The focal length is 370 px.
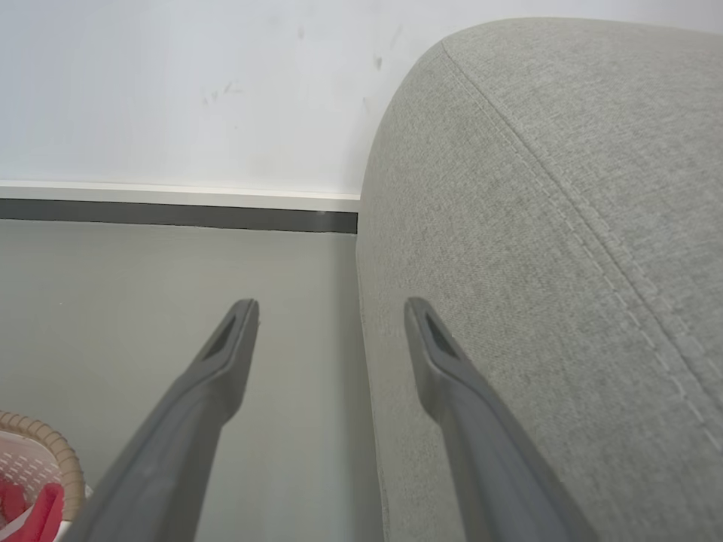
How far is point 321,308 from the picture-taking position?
1.590 ft

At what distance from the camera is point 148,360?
39.7cm

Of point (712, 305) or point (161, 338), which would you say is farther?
point (161, 338)

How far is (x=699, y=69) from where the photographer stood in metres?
0.171

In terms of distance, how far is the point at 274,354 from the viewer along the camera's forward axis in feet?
1.402

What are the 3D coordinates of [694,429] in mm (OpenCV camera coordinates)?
(74, 35, 78)

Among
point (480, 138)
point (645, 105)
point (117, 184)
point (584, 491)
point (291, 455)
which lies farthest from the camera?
point (117, 184)

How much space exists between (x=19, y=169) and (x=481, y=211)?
63.0 centimetres

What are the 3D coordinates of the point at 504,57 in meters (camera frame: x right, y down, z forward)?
(0.080, -0.119, 0.212)

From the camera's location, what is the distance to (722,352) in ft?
0.273

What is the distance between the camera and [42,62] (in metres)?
0.400

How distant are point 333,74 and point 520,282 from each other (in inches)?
15.73

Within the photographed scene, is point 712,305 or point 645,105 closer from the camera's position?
point 712,305

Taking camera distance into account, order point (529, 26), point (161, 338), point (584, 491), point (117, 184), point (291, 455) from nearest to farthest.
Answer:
point (584, 491)
point (529, 26)
point (291, 455)
point (161, 338)
point (117, 184)

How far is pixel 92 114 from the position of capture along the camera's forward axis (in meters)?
0.446

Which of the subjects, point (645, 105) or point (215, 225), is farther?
point (215, 225)

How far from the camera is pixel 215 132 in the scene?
47.5 centimetres

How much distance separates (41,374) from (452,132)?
0.470m

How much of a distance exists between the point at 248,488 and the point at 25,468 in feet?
0.582

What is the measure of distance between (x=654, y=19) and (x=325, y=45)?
0.368m

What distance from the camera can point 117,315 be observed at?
1.413 ft

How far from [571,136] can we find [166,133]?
0.481 metres

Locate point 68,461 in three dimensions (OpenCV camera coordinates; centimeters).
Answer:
(-18.1, 11.8, 20.2)
